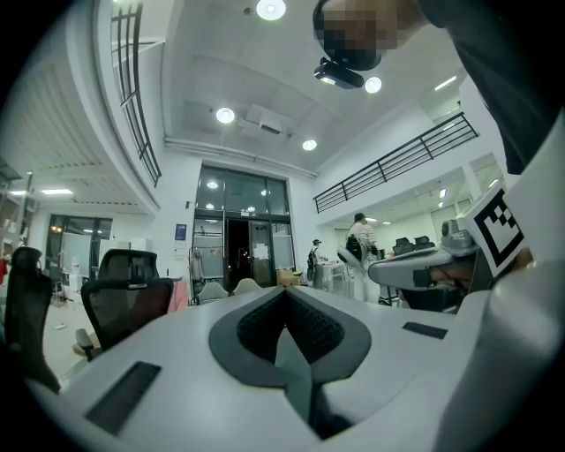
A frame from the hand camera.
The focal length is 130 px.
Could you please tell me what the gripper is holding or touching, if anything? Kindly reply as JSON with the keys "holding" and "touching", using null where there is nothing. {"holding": null, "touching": null}
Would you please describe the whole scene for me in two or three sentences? This is a fisheye view of a bright, white, high-ceilinged room with black-railed upper levels on both sides and tall glass doors at the far end. Black mesh office chairs stand on the left, while a couple of people are standing further back towards the right. Another person leans in at the top right with their face blurred, and pale gripper parts fill the foreground.
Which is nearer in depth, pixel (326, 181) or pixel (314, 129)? pixel (314, 129)
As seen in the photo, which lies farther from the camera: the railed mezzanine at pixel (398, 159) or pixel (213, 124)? pixel (213, 124)
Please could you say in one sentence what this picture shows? It shows a wide-angle view past a gripper into a tall, white indoor workspace with office chairs, a few people and railed upper levels.
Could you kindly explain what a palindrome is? A palindrome is a word or phrase that reads the same forwards and backwards, such as "level".
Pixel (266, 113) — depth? 3.50 m
